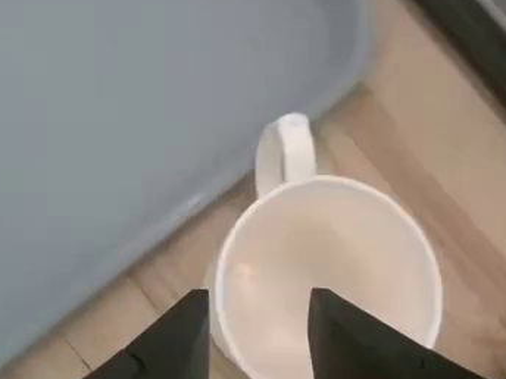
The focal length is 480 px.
Which side of the image, left or right, is farther from the tray seen at (8, 109)?
right
A gripper heading camera-left to come level with the white mug seen at (350, 231) halts here. Which error is this, overshot or stopped short?
overshot
If the camera image were accidentally flipped horizontally once, which side of the gripper would the white mug seen at (350, 231) be on, left or right?
left
